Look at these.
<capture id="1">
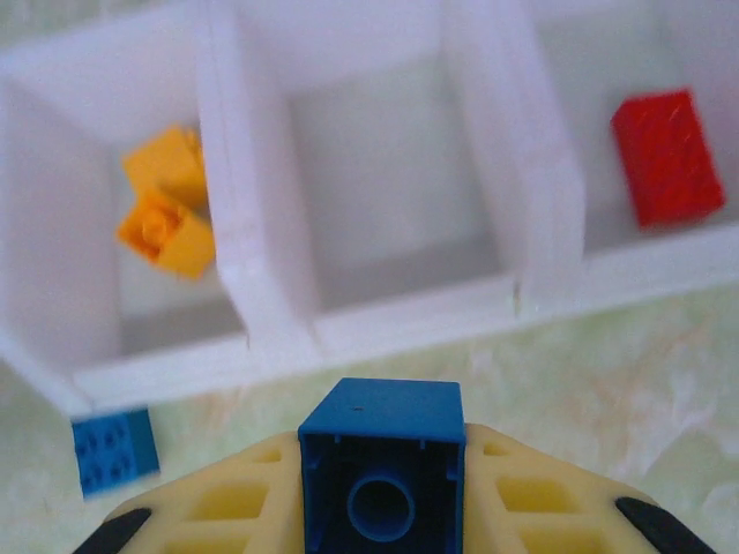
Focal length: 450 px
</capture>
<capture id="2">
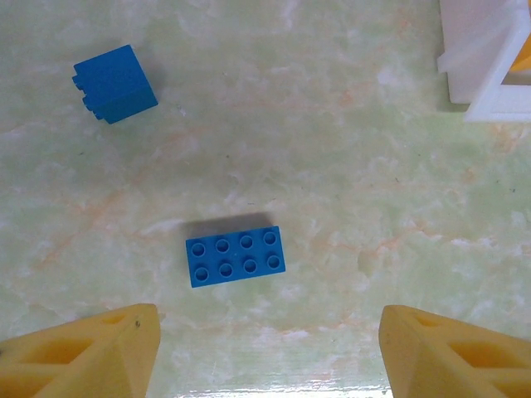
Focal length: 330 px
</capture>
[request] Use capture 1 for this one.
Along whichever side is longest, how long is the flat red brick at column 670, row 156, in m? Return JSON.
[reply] {"answer_m": 0.067}
